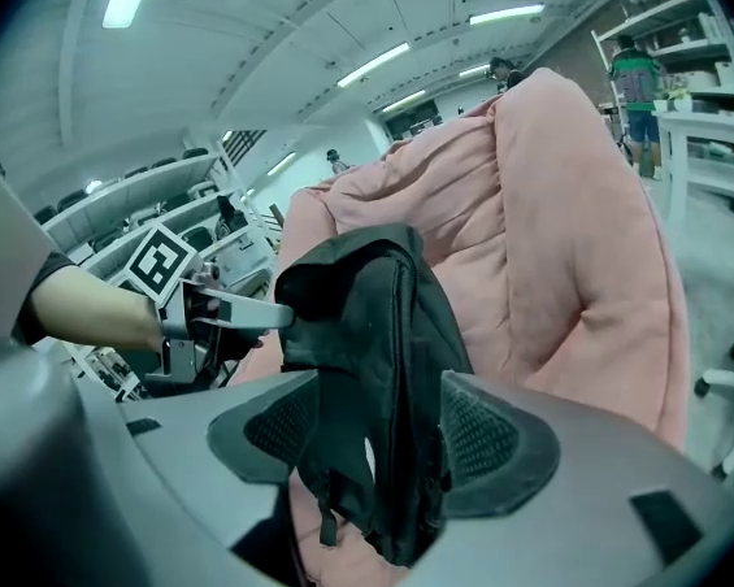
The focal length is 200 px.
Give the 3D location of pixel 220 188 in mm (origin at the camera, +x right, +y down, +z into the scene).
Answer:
(-1615, -1108, 1685)

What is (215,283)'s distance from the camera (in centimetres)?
21.9

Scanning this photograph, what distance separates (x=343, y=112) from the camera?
12.139ft

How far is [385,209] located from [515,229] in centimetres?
21.8

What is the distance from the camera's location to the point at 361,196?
14.35 inches

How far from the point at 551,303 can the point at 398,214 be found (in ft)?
0.869

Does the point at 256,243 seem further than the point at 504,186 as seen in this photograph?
Yes

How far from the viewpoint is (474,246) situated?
0.275m

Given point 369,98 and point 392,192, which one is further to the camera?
point 369,98

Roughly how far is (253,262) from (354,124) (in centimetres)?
435.1

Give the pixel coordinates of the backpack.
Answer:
(373, 335)

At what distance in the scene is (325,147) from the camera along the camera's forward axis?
4.319 m

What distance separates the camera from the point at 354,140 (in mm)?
4110

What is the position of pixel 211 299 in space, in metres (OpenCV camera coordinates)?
(-0.171, 0.009, 0.185)

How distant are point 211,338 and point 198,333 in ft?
0.053

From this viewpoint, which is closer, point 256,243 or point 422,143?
point 422,143

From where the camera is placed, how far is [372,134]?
3.981 m

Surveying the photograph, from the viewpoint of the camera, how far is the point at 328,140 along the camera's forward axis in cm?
420.6
